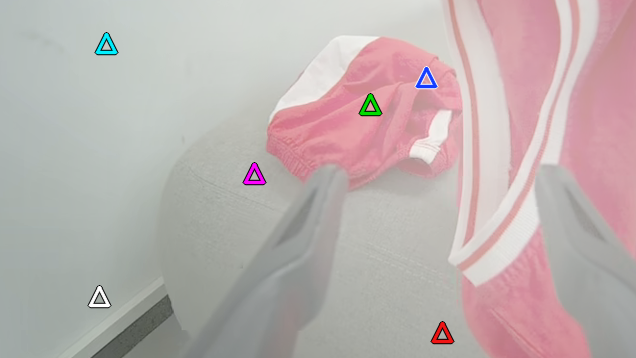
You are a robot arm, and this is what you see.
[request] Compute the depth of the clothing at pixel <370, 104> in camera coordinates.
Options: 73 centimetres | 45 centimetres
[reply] 45 centimetres
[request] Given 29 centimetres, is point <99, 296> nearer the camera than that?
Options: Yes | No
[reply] No
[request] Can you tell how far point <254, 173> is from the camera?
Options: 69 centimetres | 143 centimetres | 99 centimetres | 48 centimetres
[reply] 48 centimetres
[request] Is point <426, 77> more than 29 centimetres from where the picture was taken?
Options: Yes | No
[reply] Yes
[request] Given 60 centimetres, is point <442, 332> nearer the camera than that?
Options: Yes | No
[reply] Yes
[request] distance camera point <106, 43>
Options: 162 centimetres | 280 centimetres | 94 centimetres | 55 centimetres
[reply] 55 centimetres
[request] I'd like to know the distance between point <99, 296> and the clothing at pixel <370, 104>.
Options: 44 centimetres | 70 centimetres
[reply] 44 centimetres
